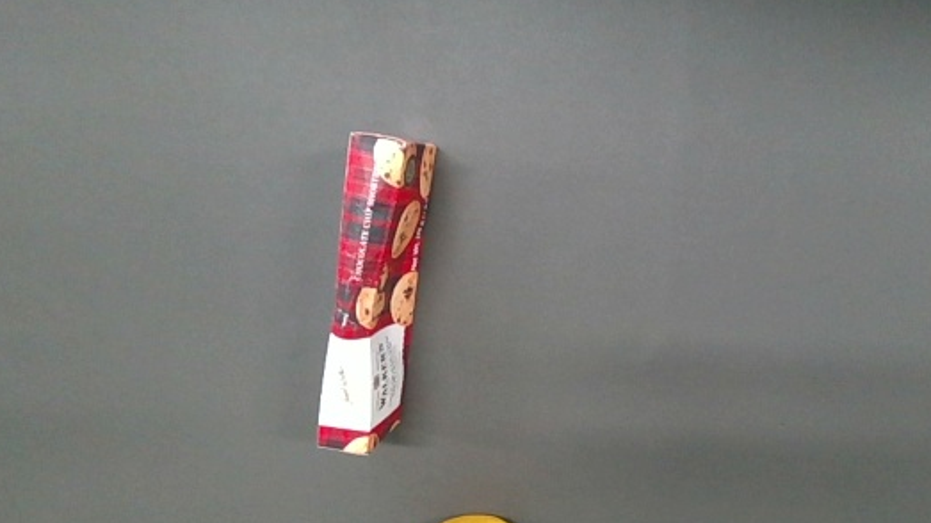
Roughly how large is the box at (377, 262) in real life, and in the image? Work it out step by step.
Actual span ≈ 22.4 cm
Endpoints: (353, 452), (393, 138)
Apparent span = sqrt((393 - 353)^2 + (452 - 138)^2) = 317 px
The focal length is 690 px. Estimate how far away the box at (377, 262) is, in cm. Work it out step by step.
Depth = focal length * actual span / apparent span = 690 * 22.4 / 317 = 48.8 cm
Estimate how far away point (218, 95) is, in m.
0.526
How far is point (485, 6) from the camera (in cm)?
51.8
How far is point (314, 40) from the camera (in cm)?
52.0
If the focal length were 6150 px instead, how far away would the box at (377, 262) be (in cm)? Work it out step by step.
Depth = focal length * actual span / apparent span = 6150 * 22.4 / 317 = 434.6 cm
